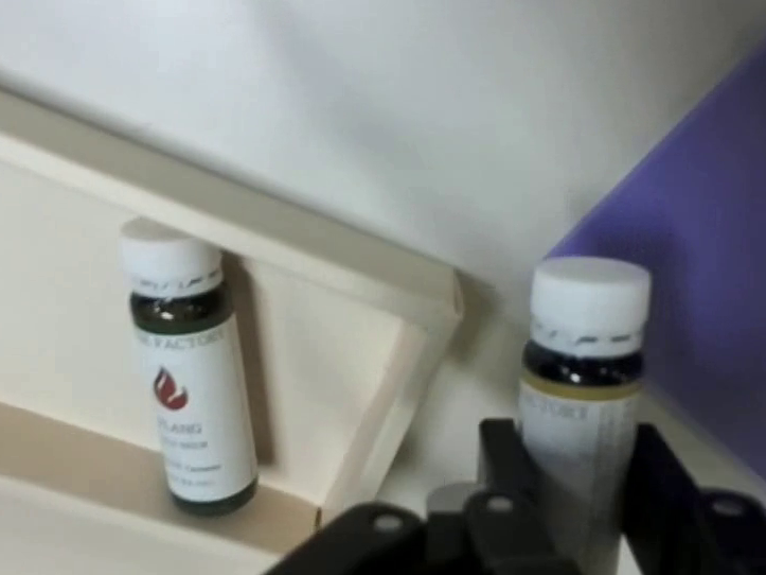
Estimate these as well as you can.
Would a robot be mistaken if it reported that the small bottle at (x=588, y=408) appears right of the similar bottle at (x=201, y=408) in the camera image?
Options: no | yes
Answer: no
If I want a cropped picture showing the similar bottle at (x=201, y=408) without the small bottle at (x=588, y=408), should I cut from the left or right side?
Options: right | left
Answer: right
